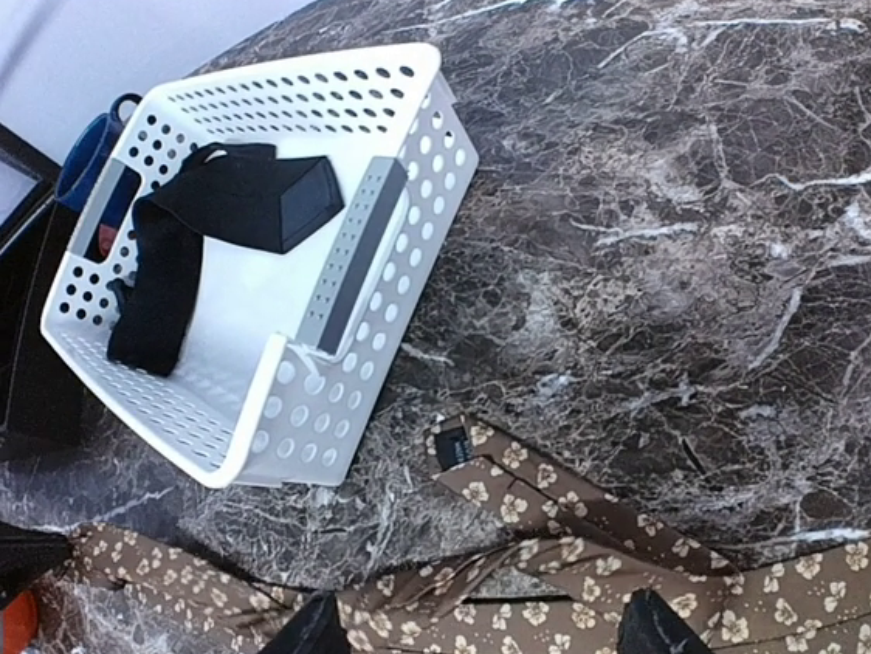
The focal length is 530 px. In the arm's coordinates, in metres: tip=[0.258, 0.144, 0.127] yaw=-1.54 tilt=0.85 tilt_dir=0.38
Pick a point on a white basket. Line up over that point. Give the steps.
White basket: at (259, 406)
Where the gripper would land: (593, 569)
Offset right in the picture: about -0.100 m
Offset up in the picture: about 0.059 m
Picture right, in the arm's axes = (cos(yaw), sin(yaw)) = (cos(-1.54), sin(-1.54)) = (0.031, -1.000)
Picture up, in the arm's axes = (-sin(yaw), cos(yaw)) = (1.000, 0.031)
Move = offset right * picture right + offset up * picture up = -0.100 * (0.031, -1.000) + 0.059 * (1.000, 0.031) = (0.056, 0.102) m
New position = tip + move = (0.258, 0.144) + (0.056, 0.102) = (0.314, 0.246) m
Length of the move = sqrt(0.056^2 + 0.102^2) = 0.116 m
Already lined up (within 0.02 m)? 0.116 >= 0.02, so no
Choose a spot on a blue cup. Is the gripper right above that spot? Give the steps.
Blue cup: at (78, 185)
Where the gripper would land: (593, 569)
Offset right in the picture: about -0.361 m
Offset up in the picture: about 0.255 m
Picture right, in the arm's axes = (cos(yaw), sin(yaw)) = (cos(-1.54), sin(-1.54)) = (0.031, -1.000)
Picture up, in the arm's axes = (-sin(yaw), cos(yaw)) = (1.000, 0.031)
Move = offset right * picture right + offset up * picture up = -0.361 * (0.031, -1.000) + 0.255 * (1.000, 0.031) = (0.244, 0.369) m
New position = tip + move = (0.258, 0.144) + (0.244, 0.369) = (0.502, 0.513) m
Length of the move = sqrt(0.244^2 + 0.369^2) = 0.442 m
Lined up (within 0.02 m)? 0.442 >= 0.02, so no
